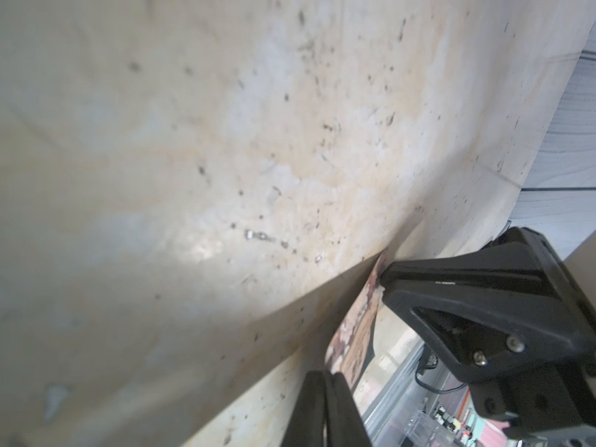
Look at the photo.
Query: the point at (232, 388) further than 100 millimetres from cam
Result: Nope
Query: Using depth, how far is the point at (368, 257) from the point at (227, 264) (mm)?
Result: About 71 millimetres
Query: Which of the two, the point at (593, 421) or the point at (164, 342), is further from the camera?
Result: The point at (593, 421)
Query: In the actual world, the point at (232, 388) is how far from the point at (215, 377) (mm)?
Result: About 11 millimetres
Query: camera to the point at (396, 57) distance pls
Report lengths in mm.
Result: About 76 millimetres
